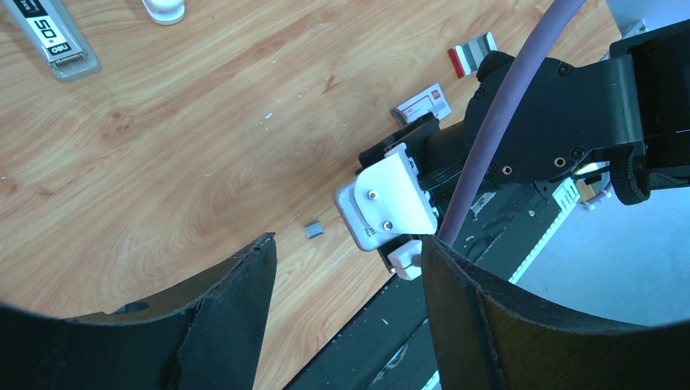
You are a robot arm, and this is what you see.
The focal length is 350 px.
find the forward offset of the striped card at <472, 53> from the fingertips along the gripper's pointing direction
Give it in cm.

Approx. 33.6 centimetres.

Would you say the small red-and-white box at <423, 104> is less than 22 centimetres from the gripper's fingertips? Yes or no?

No.

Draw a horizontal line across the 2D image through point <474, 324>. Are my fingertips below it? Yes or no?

No.

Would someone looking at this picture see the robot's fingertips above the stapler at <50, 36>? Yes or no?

No.

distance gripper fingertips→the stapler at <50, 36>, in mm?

Approx. 262 millimetres.

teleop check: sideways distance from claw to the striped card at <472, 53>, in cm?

15.1 centimetres right.

